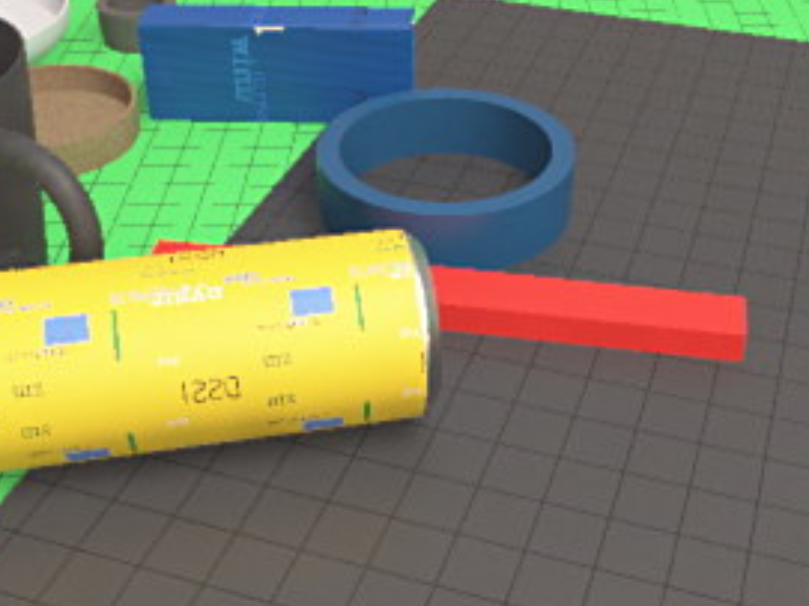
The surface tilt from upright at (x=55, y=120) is 90°.
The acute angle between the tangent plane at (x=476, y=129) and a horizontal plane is 90°.
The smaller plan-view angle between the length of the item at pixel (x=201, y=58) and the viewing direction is 87°.
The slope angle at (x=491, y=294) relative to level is 2°.
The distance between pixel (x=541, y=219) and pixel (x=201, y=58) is 16 cm.
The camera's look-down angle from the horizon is 36°.
